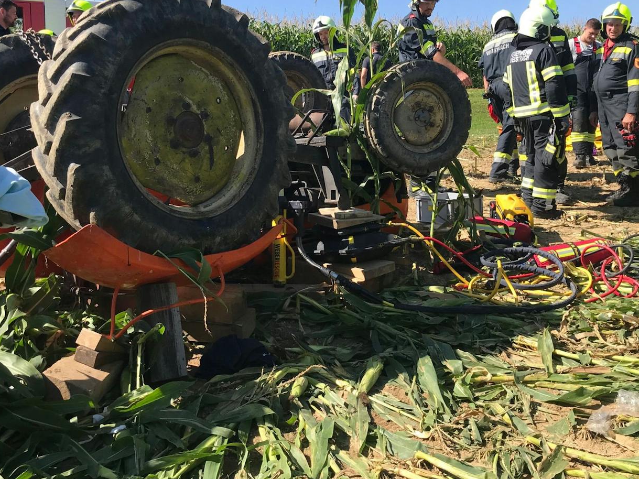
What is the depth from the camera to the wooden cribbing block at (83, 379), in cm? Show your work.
Edges: (43, 373), (116, 382)
Real size across the view ≈ 29.4 cm
Apparent size = √((116 - 43)² + (382 - 373)²) = 74 px
Focal length ≈ 580 px
Depth = focal length × real size / apparent size = 580 × 29.4 / 74 = 230.4 cm
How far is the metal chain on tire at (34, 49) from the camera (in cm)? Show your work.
Edges: (19, 31), (42, 63)
Real size across the view ≈ 22.6 cm
Apparent size = √((42 - 19)² + (63 - 31)²) = 39 px
Depth = focal length × real size / apparent size = 580 × 22.6 / 39 = 336.1 cm
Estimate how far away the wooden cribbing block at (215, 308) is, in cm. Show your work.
Edges: (179, 308), (246, 306)
Real size across the view ≈ 35.1 cm
Apparent size = √((246 - 179)² + (308 - 306)²) = 67 px
Depth = focal length × real size / apparent size = 580 × 35.1 / 67 = 303.9 cm
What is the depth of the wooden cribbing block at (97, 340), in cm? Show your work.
Edges: (78, 335), (125, 350)
Real size across the view ≈ 20.8 cm
Apparent size = √((125 - 78)² + (350 - 335)²) = 49 px
Depth = focal length × real size / apparent size = 580 × 20.8 / 49 = 246.2 cm
